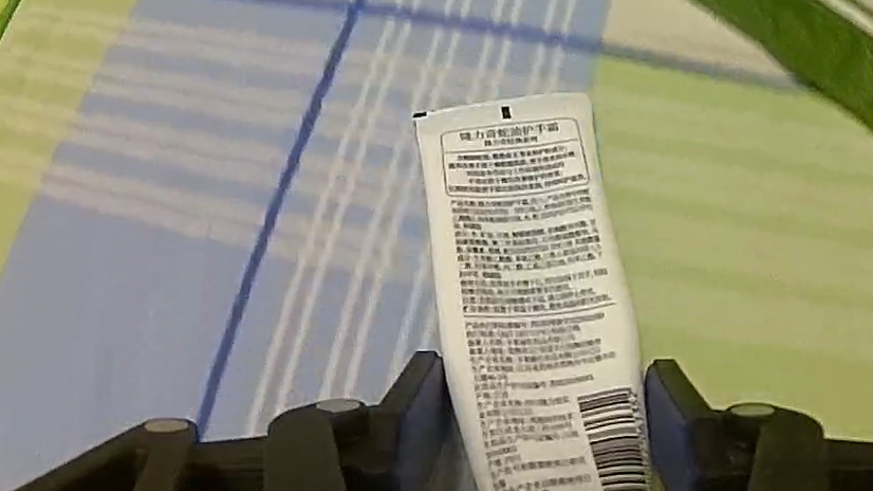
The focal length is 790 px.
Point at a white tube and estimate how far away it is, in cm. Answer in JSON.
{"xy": [531, 296], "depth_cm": 16.0}
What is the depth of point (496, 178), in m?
0.176
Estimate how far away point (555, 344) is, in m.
0.156
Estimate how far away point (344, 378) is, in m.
0.171
